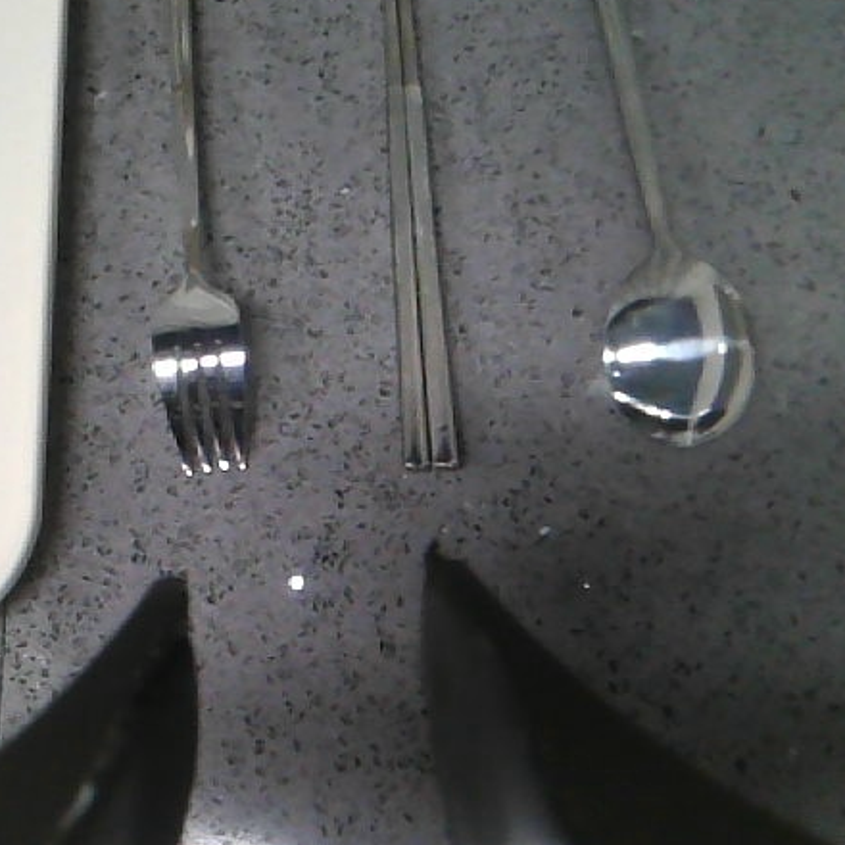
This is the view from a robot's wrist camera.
After swapping the spoon near <678, 354> with the fork handle near <189, 141>, is the fork handle near <189, 141> on the right or left side of the spoon near <678, 354>, as seen by the camera? Format: JSON -> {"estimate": "right"}
If the spoon near <678, 354> were pushed sideways until it fit snugly against the fork handle near <189, 141>, which way would it travel in the photo, right or left? Format: JSON -> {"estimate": "left"}
